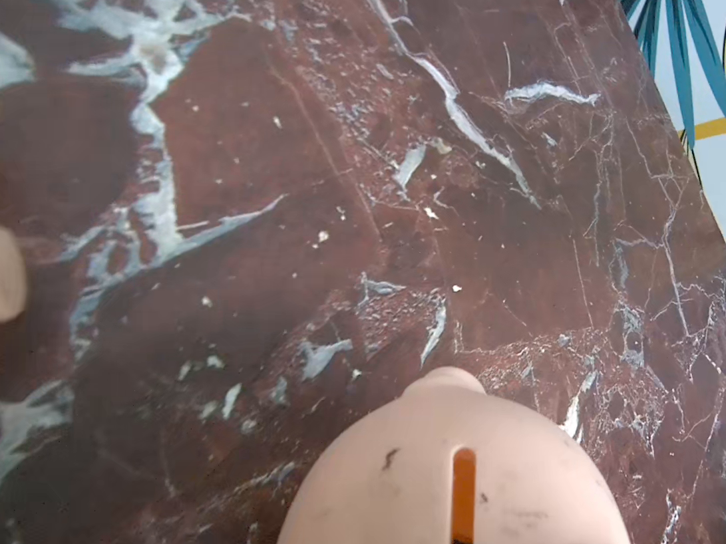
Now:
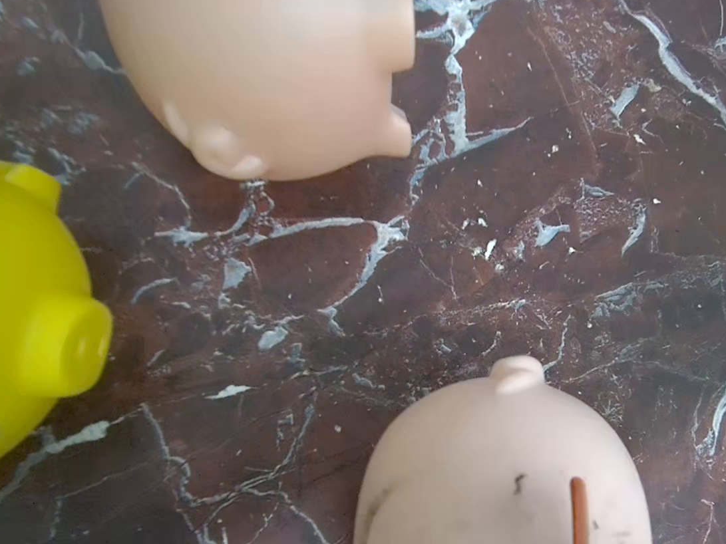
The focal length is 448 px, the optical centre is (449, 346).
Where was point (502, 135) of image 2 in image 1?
[240, 224]
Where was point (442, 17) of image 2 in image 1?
[122, 43]
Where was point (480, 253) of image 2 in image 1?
[215, 410]
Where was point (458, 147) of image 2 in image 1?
[164, 249]
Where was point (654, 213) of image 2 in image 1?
[455, 304]
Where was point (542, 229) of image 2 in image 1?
[313, 352]
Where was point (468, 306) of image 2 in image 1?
[198, 501]
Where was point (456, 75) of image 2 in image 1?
[154, 136]
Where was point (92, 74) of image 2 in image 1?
out of view
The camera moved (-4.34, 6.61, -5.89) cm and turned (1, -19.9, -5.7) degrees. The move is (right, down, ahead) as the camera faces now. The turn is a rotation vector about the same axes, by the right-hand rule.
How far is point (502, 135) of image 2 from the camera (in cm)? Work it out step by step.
In image 1: (240, 224)
Lens distortion: small, but non-square pixels can throw off triangulation
Depth ≈ 25.8 cm
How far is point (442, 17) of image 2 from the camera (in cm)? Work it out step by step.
In image 1: (122, 43)
Lens distortion: small, but non-square pixels can throw off triangulation
Depth ≈ 25.9 cm
